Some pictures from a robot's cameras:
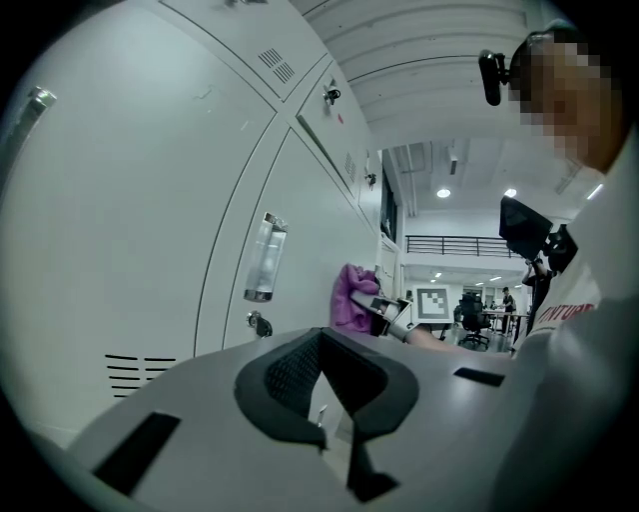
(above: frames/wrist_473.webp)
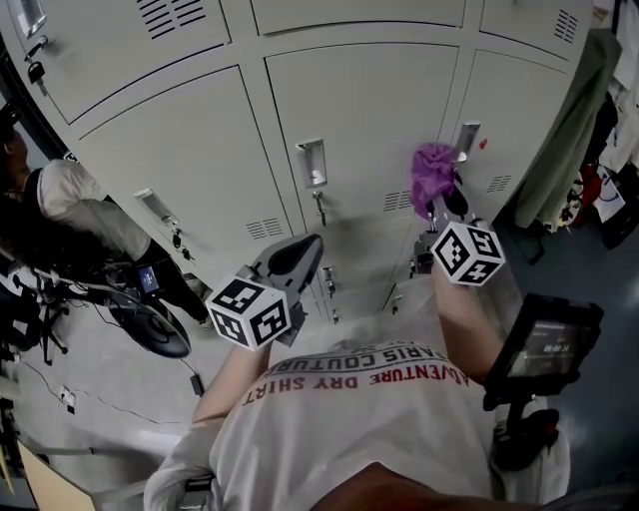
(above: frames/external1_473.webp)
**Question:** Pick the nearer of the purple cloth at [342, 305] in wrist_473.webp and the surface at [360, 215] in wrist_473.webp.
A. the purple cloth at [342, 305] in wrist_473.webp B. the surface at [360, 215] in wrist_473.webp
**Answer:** A. the purple cloth at [342, 305] in wrist_473.webp

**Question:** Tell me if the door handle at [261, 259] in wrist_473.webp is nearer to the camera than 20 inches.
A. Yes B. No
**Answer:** A. Yes

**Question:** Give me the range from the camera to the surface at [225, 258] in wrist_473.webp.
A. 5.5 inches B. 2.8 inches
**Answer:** A. 5.5 inches

